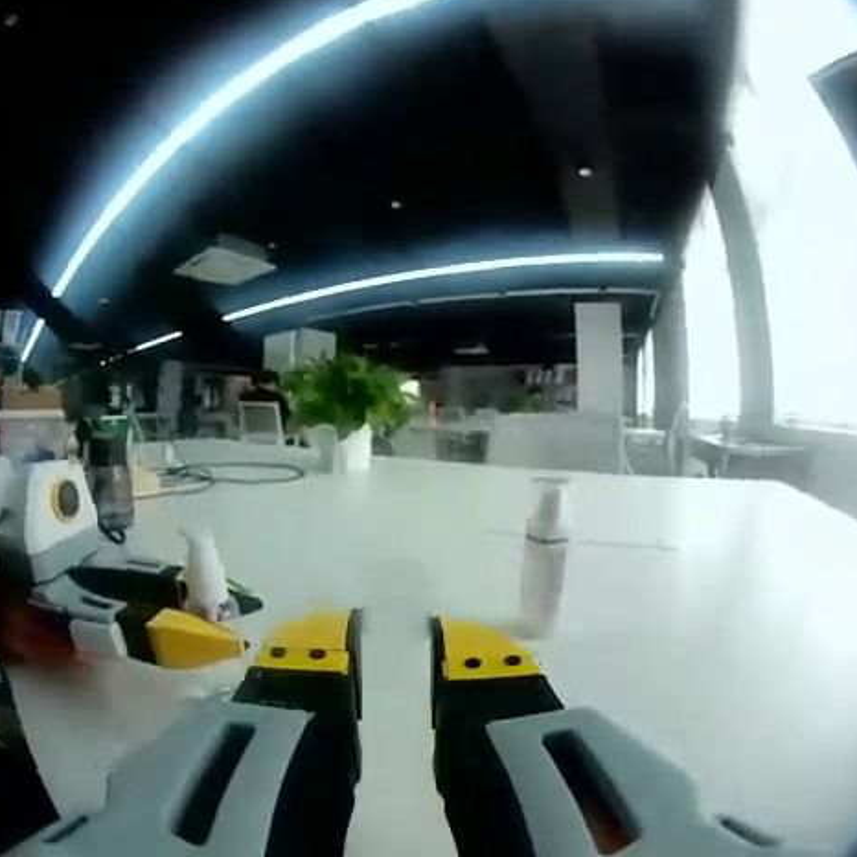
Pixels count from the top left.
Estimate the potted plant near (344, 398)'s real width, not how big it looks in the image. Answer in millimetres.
approximately 273 millimetres
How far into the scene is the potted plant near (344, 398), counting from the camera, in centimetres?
approximately 94.6 centimetres
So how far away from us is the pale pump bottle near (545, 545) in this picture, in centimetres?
approximately 26.2 centimetres
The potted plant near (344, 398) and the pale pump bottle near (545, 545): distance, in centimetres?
approximately 74.7 centimetres
